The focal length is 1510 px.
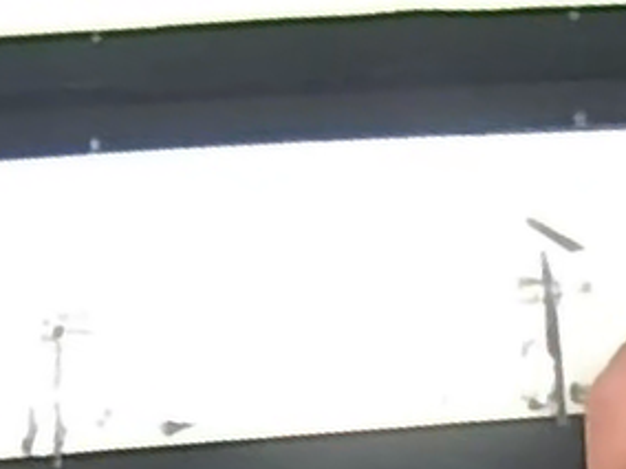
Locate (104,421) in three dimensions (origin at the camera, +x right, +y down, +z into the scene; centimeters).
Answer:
(-4.6, 4.3, 35.6)

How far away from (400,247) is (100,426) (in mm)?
79

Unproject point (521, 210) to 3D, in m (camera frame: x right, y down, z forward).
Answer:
(0.048, -0.006, 0.351)

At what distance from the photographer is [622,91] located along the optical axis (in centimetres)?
35.0

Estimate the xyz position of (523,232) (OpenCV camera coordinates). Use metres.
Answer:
(0.049, 0.000, 0.350)

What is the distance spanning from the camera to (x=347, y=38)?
368mm

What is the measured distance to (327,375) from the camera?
352 millimetres

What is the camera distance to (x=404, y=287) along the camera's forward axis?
352 millimetres

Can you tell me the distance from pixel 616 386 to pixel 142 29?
14.5 cm

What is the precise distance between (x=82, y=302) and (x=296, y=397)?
55 mm

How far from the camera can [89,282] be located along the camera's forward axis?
0.365 m

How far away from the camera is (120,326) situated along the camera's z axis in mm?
362

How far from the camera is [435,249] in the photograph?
352 millimetres

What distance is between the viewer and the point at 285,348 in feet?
1.160

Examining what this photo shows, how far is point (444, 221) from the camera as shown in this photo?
353 millimetres
